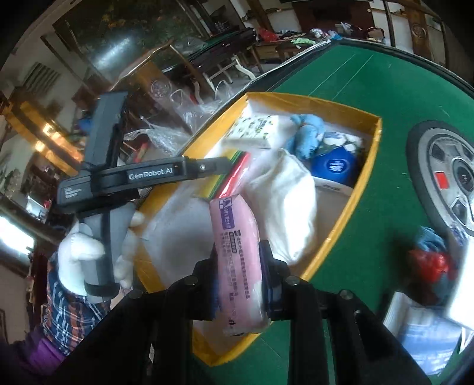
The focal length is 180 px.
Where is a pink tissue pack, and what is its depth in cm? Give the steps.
Location: (234, 225)
Edges: (217, 267), (260, 262)
Apparent size = sqrt((260 - 217)**2 + (267 - 262)**2) = 43 px
True size ~ 2.2 cm
Distance from the camera = focal length * true size / apparent size = 180 * 2.2 / 43 = 9.2 cm
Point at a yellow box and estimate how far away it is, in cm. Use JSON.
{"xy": [333, 112], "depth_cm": 18.4}
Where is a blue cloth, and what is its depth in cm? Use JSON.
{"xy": [305, 142], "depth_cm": 17.1}
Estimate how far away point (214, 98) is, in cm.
76.4
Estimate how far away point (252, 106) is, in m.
0.270
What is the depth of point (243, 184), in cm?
20.2
